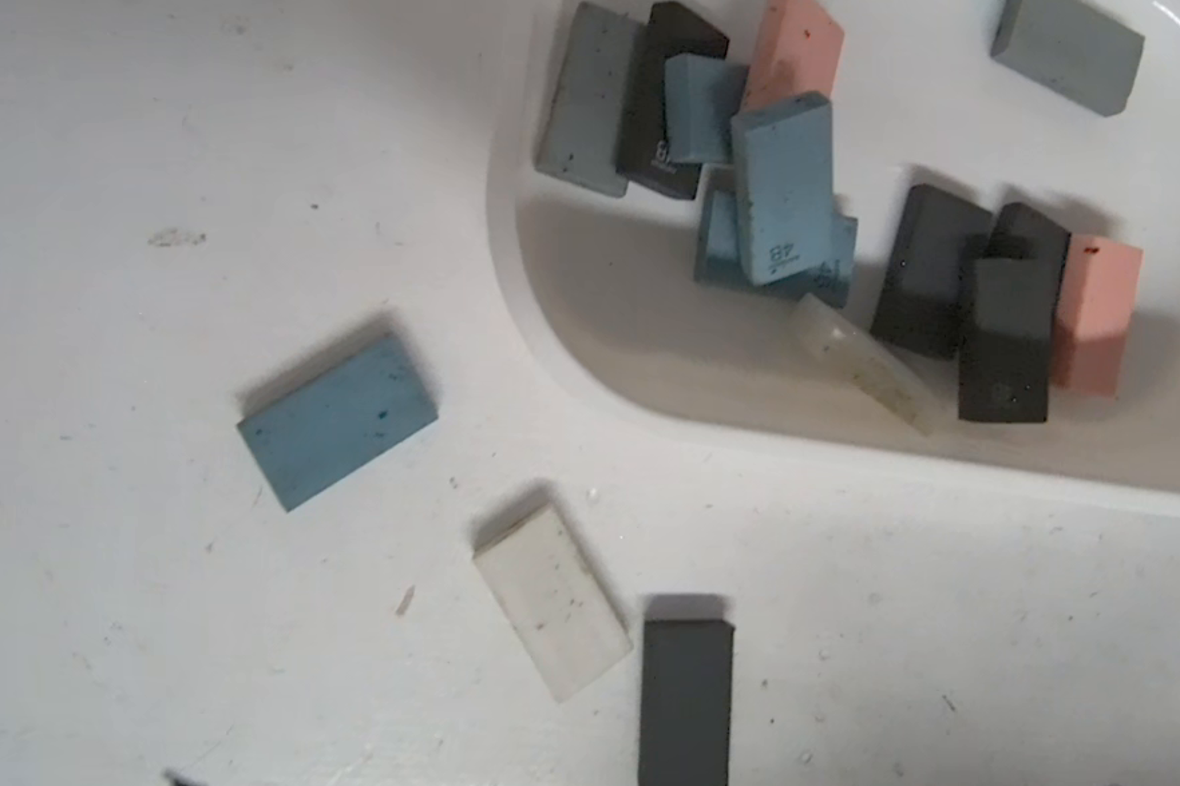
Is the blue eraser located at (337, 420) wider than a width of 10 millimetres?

Yes

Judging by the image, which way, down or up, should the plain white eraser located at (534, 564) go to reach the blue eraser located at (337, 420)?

Up

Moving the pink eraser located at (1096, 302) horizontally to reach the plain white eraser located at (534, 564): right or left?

Left

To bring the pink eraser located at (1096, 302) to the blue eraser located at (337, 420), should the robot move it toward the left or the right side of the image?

Left

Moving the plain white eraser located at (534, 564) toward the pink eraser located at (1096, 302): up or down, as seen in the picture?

Up

